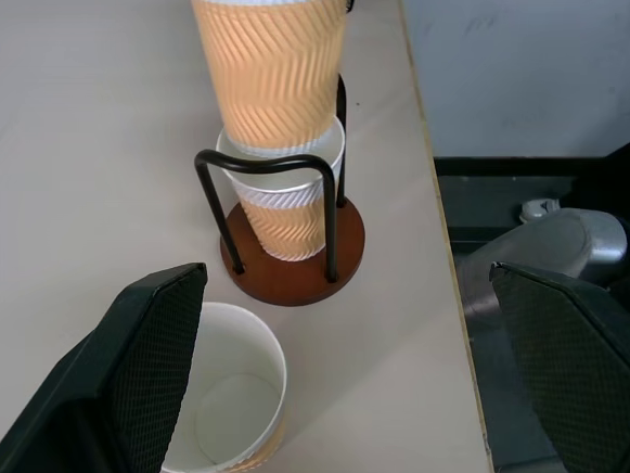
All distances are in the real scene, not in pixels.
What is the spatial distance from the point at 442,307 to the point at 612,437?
0.22 m

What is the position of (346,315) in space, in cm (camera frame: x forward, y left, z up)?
(27.5, -2.0, -5.1)

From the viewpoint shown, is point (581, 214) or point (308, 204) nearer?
point (308, 204)

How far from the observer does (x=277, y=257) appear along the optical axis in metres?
0.29

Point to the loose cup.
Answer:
[225, 404]

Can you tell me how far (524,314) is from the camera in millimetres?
91

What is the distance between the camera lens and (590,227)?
0.39 metres

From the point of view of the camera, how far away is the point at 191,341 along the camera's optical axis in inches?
3.62

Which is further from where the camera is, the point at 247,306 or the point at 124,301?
the point at 247,306

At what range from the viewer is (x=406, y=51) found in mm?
407

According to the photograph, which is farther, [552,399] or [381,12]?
[381,12]

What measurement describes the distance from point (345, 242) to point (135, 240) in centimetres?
15.2

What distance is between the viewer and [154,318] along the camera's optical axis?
73 millimetres

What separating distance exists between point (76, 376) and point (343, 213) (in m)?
0.26

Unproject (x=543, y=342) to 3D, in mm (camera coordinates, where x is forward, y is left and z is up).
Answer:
(83, -44, -21)

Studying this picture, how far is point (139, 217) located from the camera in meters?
0.32

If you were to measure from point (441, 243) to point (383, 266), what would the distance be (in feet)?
0.15

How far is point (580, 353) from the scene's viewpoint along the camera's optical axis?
0.236 feet
